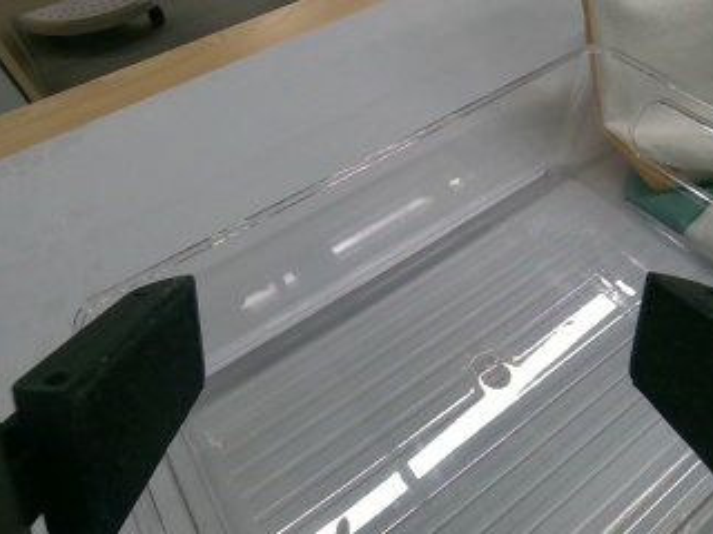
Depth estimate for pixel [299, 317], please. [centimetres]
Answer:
About 24.2 centimetres.
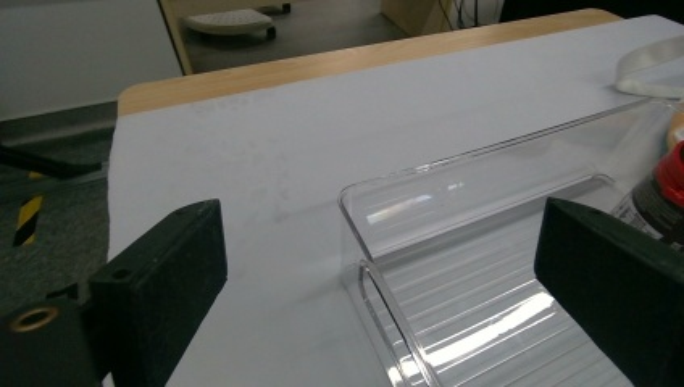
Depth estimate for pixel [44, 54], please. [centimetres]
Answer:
About 111.8 centimetres.
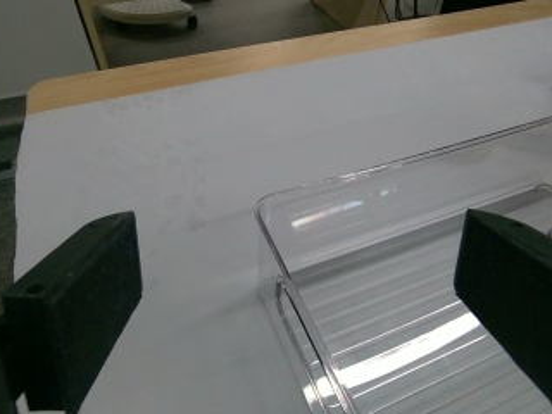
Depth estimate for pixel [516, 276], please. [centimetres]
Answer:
About 8.1 centimetres.
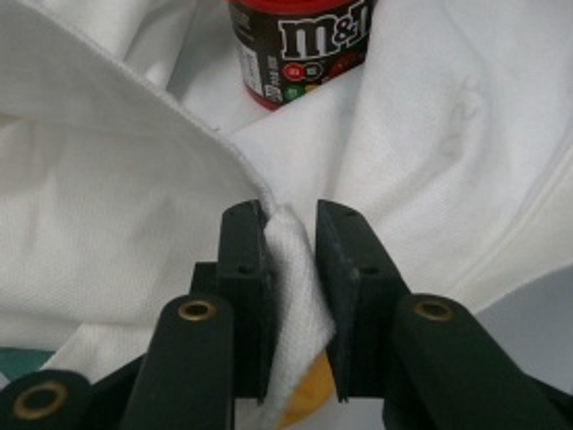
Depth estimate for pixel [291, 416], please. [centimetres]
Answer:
About 13.7 centimetres.
